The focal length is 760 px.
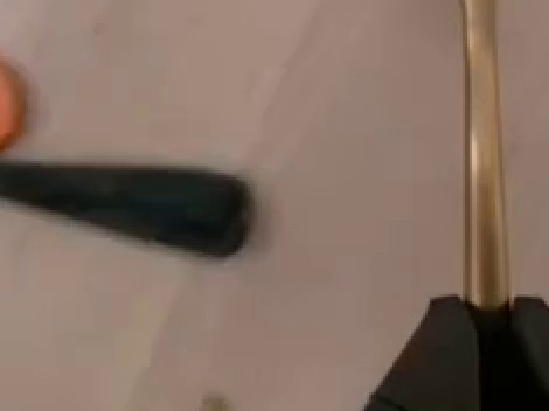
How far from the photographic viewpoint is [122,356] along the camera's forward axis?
0.530ft

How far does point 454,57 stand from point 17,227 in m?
0.095

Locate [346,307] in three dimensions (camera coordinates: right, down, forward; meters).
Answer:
(0.015, 0.020, 0.150)

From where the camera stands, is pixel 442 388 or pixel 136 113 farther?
pixel 136 113

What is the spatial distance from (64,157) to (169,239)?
0.027 m

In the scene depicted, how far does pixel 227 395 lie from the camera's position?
0.514 feet

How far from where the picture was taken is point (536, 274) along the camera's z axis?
140mm

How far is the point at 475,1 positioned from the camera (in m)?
0.115

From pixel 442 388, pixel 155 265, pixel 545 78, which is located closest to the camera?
pixel 442 388

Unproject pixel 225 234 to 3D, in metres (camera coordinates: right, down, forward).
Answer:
(-0.009, 0.006, 0.153)

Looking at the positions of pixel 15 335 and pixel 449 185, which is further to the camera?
pixel 15 335

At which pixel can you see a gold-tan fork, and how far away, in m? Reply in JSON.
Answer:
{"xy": [473, 17], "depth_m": 0.115}

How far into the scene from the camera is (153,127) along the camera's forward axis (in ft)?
0.515

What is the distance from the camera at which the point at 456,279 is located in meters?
0.145

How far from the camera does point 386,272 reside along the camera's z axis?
0.483 feet

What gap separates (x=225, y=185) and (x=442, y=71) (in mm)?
48

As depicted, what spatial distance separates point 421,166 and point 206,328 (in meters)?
0.054

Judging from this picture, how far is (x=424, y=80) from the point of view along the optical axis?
143 mm
